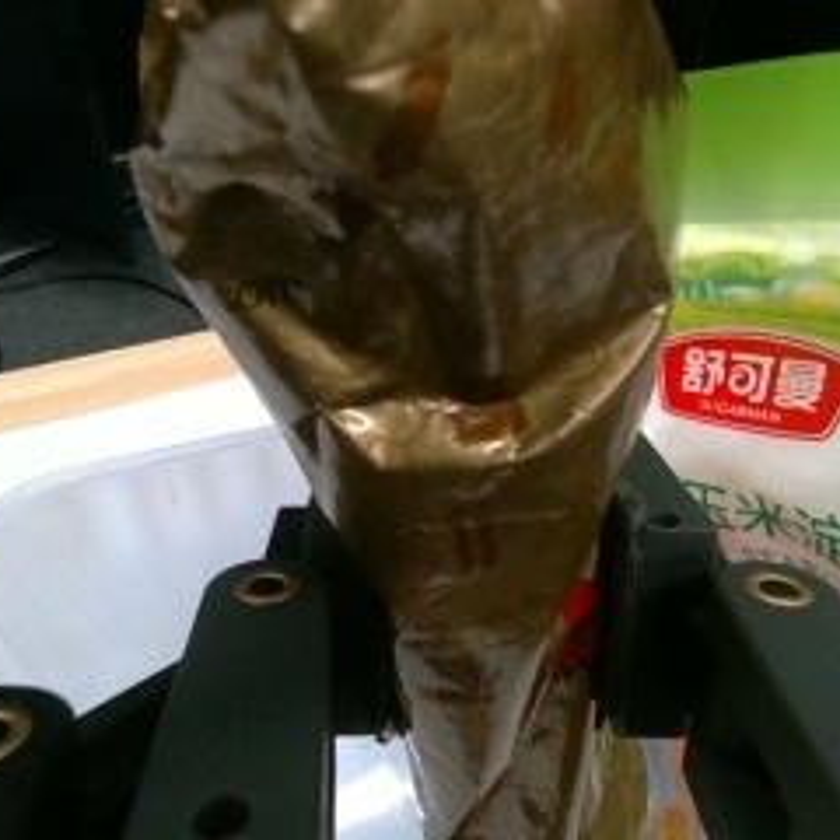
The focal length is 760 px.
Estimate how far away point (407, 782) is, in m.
0.210
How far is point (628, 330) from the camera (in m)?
0.063
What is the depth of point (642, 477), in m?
0.088
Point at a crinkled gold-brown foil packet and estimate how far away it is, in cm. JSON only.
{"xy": [362, 274], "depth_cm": 5.7}
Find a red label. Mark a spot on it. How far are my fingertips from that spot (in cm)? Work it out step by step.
Where the fingertips would meet: at (474, 470), depth ~ 11.4 cm
Red label: at (761, 383), depth ~ 14.4 cm
Forward = object depth - fingertip depth = 14.4 - 11.4 = 3.0 cm
Right of the fingertips ~ 5.7 cm
Down from the fingertips ~ -1.5 cm
Distance = sqrt(forward**2 + right**2 + down**2) = sqrt(3.0**2 + 5.7**2 + (-1.5)**2) = 6.6 cm
